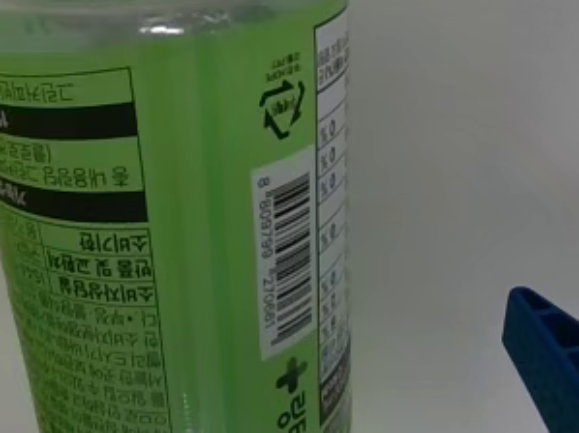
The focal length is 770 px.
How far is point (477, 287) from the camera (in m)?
0.16
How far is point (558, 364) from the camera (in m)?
0.12
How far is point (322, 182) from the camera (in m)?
0.12
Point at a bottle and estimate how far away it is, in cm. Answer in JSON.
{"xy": [181, 333], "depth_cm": 11.2}
